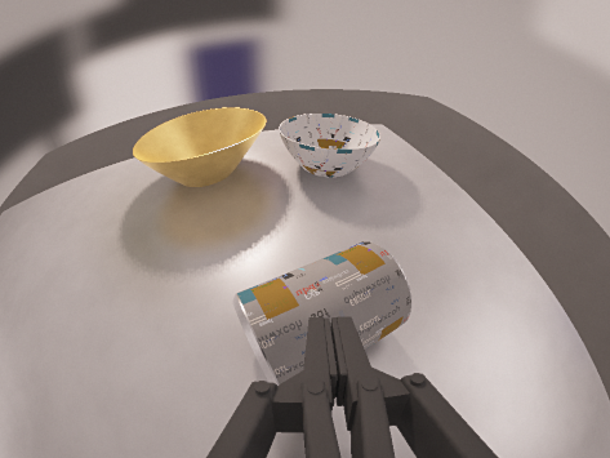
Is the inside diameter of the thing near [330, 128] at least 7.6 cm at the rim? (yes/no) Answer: yes
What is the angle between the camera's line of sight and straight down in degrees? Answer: 46
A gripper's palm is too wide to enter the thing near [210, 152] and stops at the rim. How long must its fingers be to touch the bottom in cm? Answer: 7.2
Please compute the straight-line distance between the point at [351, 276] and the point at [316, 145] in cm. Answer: 32.8
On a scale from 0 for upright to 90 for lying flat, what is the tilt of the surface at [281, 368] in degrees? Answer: 39
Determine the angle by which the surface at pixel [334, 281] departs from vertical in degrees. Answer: 89
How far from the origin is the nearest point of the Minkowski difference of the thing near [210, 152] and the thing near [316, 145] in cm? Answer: 2.2
